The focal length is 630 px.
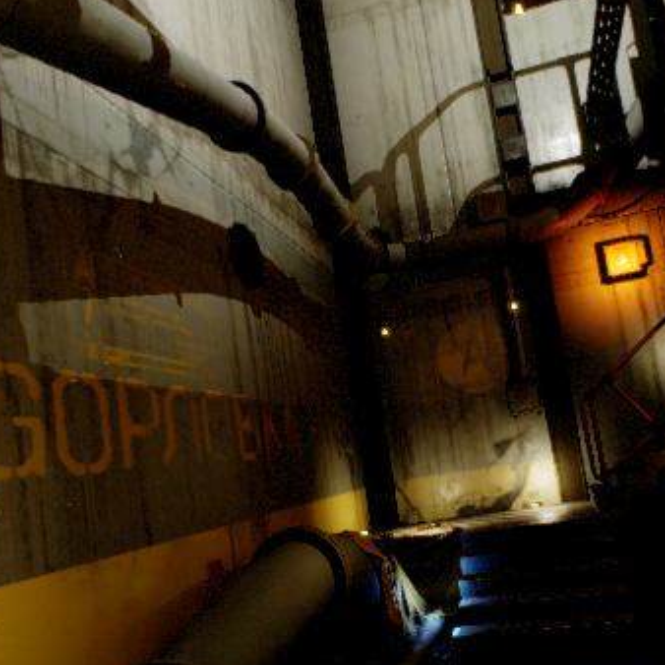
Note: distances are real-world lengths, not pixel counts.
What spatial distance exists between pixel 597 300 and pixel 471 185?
3.15 m

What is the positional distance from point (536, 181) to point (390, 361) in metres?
4.19

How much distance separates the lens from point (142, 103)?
5.07 m

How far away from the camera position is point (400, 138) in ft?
40.7

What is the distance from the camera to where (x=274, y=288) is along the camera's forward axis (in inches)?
363

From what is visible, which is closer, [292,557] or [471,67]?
[292,557]

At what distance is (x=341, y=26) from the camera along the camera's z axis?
13.2 meters

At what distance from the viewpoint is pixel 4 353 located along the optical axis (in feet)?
14.8

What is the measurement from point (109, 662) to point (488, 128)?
415 inches

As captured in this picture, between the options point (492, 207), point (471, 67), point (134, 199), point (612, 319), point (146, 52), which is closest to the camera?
point (146, 52)

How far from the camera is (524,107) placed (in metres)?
11.7

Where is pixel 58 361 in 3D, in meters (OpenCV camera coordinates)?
(-1.98, 0.24, 4.95)

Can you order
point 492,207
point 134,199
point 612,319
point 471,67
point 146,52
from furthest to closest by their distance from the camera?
point 471,67, point 492,207, point 612,319, point 134,199, point 146,52

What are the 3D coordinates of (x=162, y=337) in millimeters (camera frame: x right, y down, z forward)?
(-1578, 79, 6295)

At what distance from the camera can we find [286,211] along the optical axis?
10.4 meters

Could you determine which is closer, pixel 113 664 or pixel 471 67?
pixel 113 664

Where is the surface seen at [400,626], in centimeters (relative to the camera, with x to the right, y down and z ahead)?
(78, 334, 678)

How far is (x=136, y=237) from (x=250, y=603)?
355cm

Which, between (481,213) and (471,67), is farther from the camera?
(471,67)

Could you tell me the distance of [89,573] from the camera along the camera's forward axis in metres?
4.70

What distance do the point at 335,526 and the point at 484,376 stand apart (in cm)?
384

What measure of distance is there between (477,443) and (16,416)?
320 inches

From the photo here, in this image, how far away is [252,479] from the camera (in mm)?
7347
